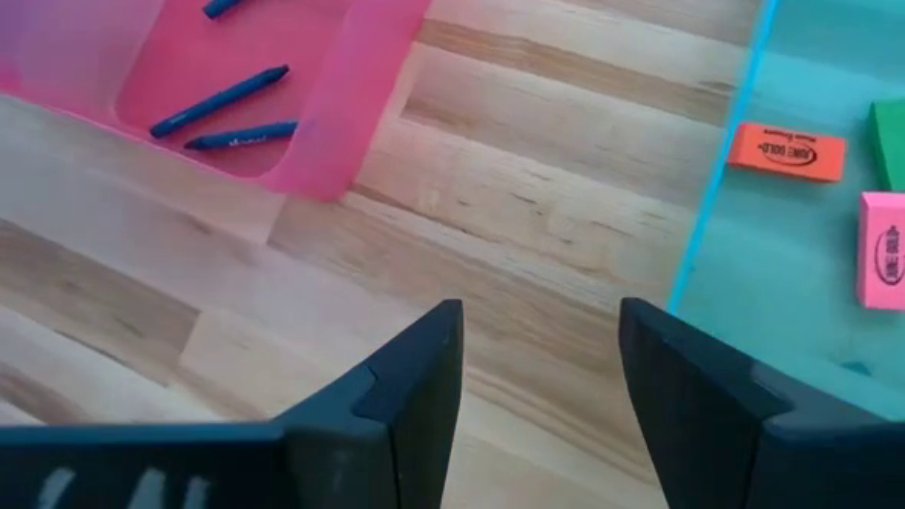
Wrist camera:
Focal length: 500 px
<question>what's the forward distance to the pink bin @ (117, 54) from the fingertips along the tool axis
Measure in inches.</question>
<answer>About 8.6 inches along the axis.</answer>
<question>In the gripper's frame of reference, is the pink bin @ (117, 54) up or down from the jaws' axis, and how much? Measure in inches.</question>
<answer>Move 2.1 inches up.</answer>
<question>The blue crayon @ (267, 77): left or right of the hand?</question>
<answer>The blue crayon @ (267, 77)? left.</answer>
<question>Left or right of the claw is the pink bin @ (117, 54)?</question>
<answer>For the pink bin @ (117, 54), it's left.</answer>
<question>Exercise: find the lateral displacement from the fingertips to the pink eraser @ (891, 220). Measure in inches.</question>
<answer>Approximately 6.1 inches right.</answer>
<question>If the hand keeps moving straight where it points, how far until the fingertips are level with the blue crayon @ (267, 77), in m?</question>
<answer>That'd be 0.198 metres.</answer>
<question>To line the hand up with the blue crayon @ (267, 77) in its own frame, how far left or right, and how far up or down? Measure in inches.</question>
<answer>Shift 5.6 inches left and 1.6 inches up.</answer>
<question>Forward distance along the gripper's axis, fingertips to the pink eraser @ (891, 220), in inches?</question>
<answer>4.1 inches forward.</answer>
